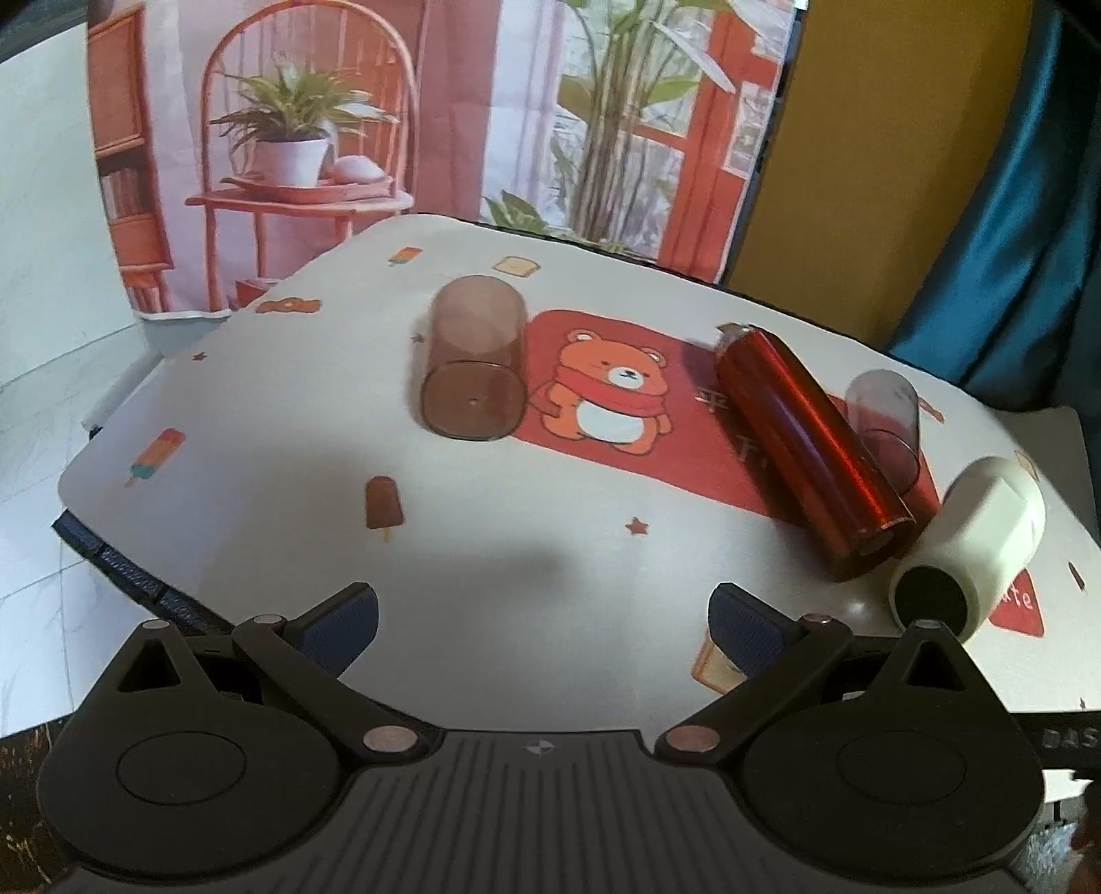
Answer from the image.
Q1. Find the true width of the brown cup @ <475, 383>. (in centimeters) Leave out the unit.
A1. 5.6

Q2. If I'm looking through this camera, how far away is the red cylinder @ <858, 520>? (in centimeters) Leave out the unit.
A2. 24.8

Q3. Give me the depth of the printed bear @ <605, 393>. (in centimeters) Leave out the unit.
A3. 36.6

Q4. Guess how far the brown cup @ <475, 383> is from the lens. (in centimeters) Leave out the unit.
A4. 28.3

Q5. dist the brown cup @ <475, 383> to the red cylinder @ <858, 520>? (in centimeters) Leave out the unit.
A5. 23.0

